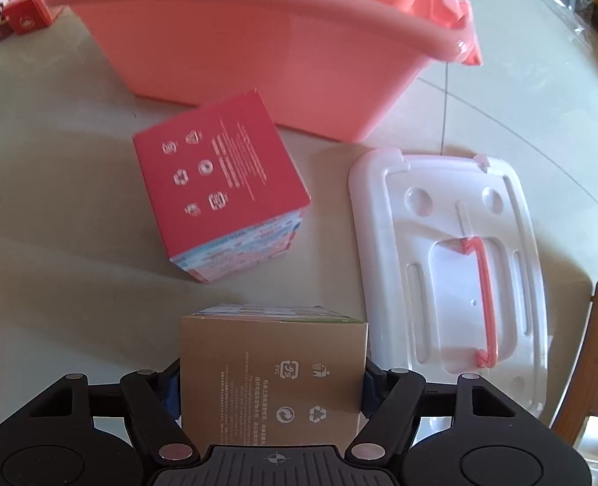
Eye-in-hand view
Prompt: How far is it from the bin seen at x=270, y=46 over to the tan cardboard box seen at x=272, y=375? Answer in millimeters.
Response: Best guess: 178 mm.

Prompt: Depth reading at the bin seen at x=270, y=46? Answer in millimeters.
Response: Maybe 172 mm.

Prompt: Let me know the depth of the surface at x=347, y=46. Answer in millimeters.
Response: Estimated at 159 mm.

Prompt: Which sits further from the lens, the tan cardboard box seen at x=272, y=375 or the surface at x=252, y=56?
Response: The surface at x=252, y=56, I'd say.

Prompt: Taking the surface at x=202, y=5 as the reference, how far behind it is the surface at x=481, y=191 in depth? Answer in millimeters.
Response: 135 mm behind.

Prompt: Calculate the distance from the surface at x=202, y=5 to the surface at x=347, y=46. Answer in millimeters.
Response: It comes to 83 mm.

